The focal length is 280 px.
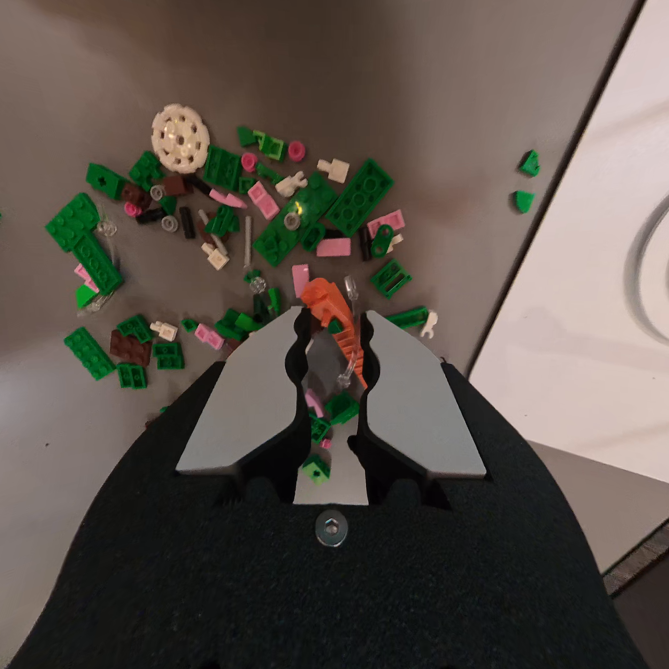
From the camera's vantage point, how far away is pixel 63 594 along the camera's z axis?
45 mm

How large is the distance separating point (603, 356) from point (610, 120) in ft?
0.339

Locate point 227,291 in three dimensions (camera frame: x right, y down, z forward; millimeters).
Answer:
(-60, -24, 157)

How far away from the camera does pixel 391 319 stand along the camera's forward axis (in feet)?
0.472

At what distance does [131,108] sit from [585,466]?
12.05 inches

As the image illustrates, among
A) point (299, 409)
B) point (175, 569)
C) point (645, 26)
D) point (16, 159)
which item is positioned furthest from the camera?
point (16, 159)

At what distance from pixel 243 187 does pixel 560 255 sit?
153 millimetres

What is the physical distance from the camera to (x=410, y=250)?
0.459 ft

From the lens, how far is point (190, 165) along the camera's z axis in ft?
0.447

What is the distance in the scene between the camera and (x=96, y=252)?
6.06 inches

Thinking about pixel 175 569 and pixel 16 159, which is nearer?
pixel 175 569

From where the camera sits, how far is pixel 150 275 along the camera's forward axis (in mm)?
160

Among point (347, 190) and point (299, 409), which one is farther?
point (347, 190)

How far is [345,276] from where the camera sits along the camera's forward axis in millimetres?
147

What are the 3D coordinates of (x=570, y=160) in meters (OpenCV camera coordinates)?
(0.100, -0.074, 0.119)

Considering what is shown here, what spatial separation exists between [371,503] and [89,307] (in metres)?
0.214

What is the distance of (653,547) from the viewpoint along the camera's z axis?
17.2cm

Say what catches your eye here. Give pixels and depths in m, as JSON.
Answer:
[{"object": "orange brick separator", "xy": [335, 304], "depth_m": 0.136}, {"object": "grey table", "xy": [362, 72], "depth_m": 0.121}]
